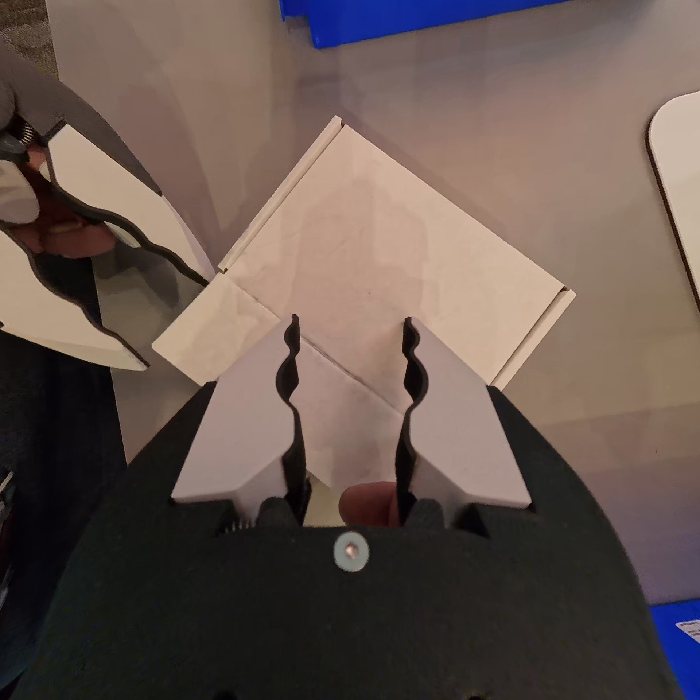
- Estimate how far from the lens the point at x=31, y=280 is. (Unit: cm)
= 12.7
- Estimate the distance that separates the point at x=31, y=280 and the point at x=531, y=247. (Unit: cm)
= 28.2
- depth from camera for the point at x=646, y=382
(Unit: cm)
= 20.4
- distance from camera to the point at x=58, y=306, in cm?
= 13.3
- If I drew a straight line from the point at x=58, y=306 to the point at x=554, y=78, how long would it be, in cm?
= 34.3
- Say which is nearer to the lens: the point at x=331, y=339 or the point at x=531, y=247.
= point at x=331, y=339
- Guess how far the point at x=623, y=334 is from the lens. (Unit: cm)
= 20.6
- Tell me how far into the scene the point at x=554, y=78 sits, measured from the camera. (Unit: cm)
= 21.4
